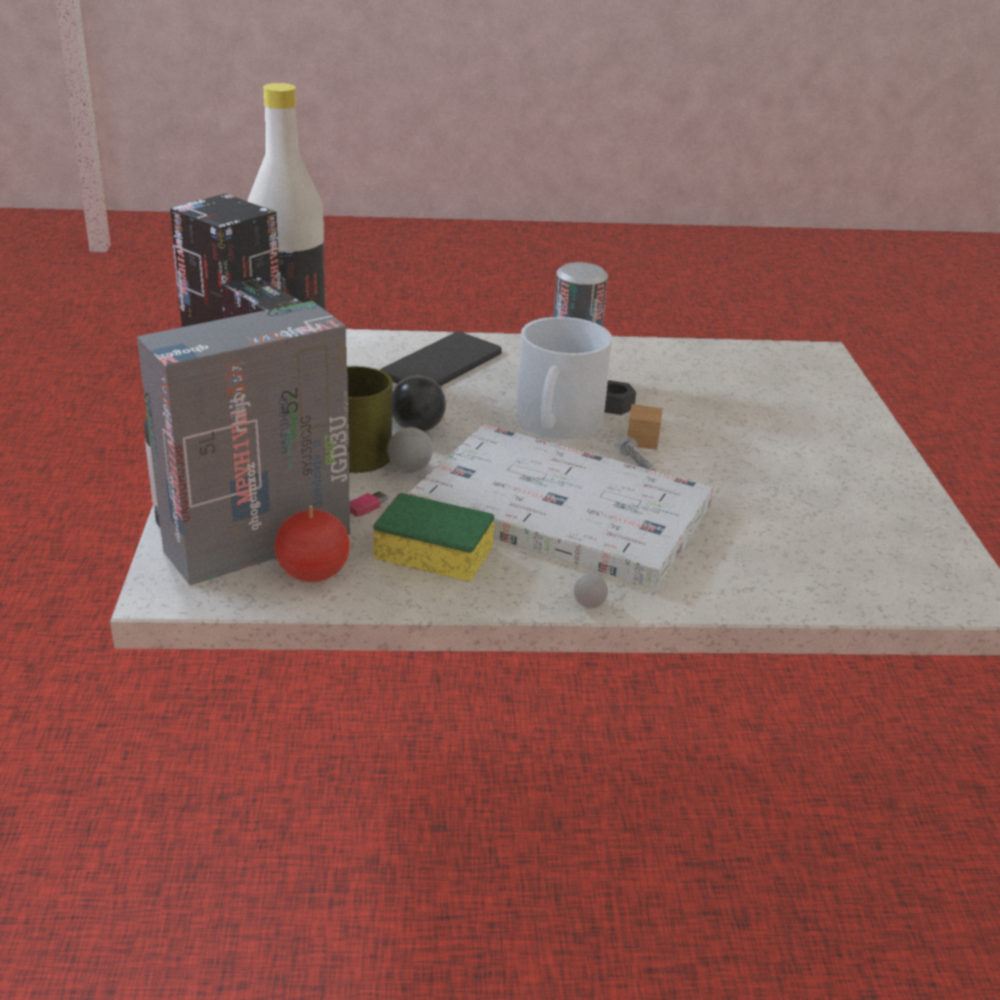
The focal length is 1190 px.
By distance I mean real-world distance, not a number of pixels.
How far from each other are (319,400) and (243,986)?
2.524 ft

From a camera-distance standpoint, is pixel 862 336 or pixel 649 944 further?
pixel 862 336

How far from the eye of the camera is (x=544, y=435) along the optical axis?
3.948 feet

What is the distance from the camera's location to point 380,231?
3.513 m

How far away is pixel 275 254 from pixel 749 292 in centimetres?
233.2

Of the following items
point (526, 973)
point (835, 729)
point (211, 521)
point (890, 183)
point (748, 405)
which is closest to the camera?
point (211, 521)

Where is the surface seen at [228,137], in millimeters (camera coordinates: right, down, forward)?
(-790, -1055, 3464)

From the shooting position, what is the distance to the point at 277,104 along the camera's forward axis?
1138 millimetres

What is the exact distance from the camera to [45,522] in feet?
7.002

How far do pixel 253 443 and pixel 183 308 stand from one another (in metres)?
0.276

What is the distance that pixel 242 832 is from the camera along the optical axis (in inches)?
61.05

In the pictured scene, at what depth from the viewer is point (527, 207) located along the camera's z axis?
11.943 feet

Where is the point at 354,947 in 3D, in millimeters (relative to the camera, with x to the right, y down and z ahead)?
(-172, 530, 1410)

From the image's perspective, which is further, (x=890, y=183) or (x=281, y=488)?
(x=890, y=183)

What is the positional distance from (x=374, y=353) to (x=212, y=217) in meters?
0.310

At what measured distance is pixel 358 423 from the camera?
1097 millimetres

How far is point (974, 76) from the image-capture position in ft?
11.571
